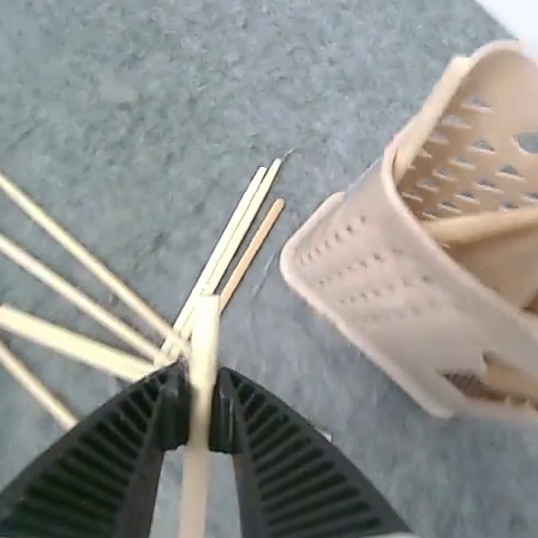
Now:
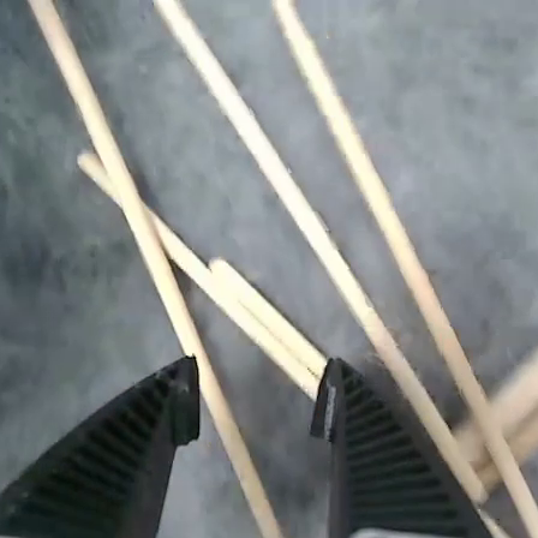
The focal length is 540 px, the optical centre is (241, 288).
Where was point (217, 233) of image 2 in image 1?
[0, 295]
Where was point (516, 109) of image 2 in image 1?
[136, 177]
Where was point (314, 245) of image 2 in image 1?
[52, 282]
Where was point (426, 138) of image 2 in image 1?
[93, 208]
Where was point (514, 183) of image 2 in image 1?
[148, 213]
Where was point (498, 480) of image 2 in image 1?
hidden
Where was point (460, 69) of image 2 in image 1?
[99, 168]
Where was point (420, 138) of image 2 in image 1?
[90, 209]
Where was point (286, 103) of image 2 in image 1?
[12, 218]
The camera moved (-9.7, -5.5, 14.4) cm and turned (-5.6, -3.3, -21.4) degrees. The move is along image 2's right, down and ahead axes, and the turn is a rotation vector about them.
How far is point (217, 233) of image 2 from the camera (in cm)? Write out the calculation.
In image 1: (0, 295)
Lens distortion: small
Corrected for the turn = (0, 295) rotated by (5.6, 3.3, 21.4) degrees = (57, 162)
Shift in x = 57 - 217 = -160 px
Pixels from centre = 57 - 241 = -184 px
Depth = (focal length * move right - pixels from centre * move ahead) / shift = (540 * (-9.7) - (-184) * 14.4) / (-160) = (-5238 - (-2649.6)) / (-160) = -2588.4 / (-160) = 16.2 cm
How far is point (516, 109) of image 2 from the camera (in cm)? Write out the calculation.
In image 1: (136, 177)
Lens distortion: small
Corrected for the turn = (136, 177) rotated by (5.6, 3.3, 21.4) degrees = (223, 97)
Shift in x = 223 - 516 = -293 px
Pixels from centre = 223 - 241 = -18 px
Depth = (focal length * move right - pixels from centre * move ahead) / shift = (540 * (-9.7) - (-18) * 14.4) / (-293) = (-5238 - (-259.2)) / (-293) = -4978.8 / (-293) = 17.0 cm
